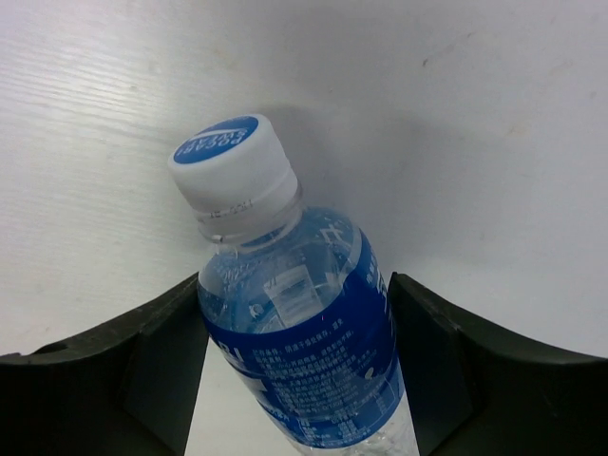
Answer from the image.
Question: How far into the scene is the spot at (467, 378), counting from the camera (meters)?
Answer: 0.075 meters

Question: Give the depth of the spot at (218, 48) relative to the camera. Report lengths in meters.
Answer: 0.124 meters

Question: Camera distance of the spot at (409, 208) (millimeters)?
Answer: 168 millimeters

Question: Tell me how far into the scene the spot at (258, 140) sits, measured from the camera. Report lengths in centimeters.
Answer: 10.2 centimeters

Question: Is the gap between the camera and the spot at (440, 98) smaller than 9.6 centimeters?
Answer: no

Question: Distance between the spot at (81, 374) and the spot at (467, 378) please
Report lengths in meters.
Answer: 0.072 meters

